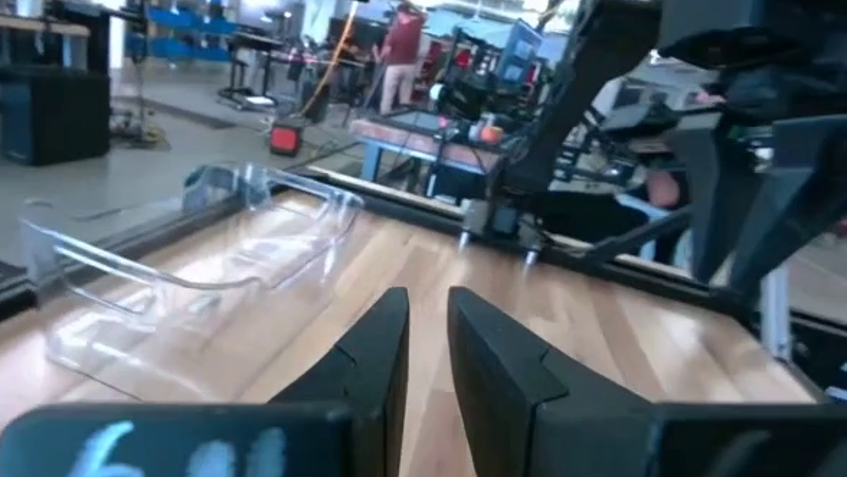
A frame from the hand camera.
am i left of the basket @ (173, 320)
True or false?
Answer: False.
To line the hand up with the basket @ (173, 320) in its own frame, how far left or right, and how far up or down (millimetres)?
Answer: Left: 195 millimetres, then down: 153 millimetres.
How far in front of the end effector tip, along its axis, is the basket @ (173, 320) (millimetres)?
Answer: 248 millimetres.
